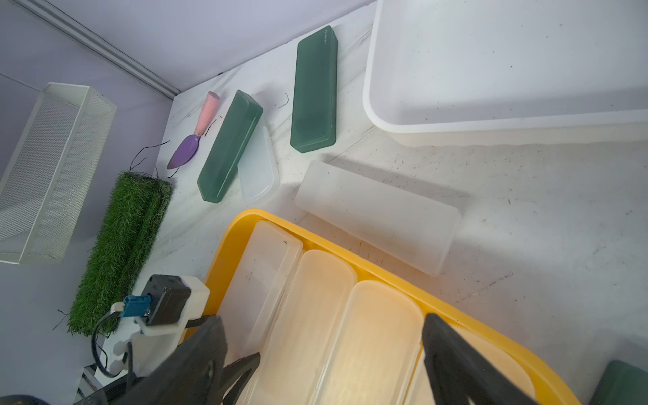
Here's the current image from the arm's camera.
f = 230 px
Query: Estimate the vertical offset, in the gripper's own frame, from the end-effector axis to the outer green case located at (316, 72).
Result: It's 9.3 cm up in the gripper's frame.
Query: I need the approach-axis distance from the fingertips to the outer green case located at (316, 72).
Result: 34.9 cm more.
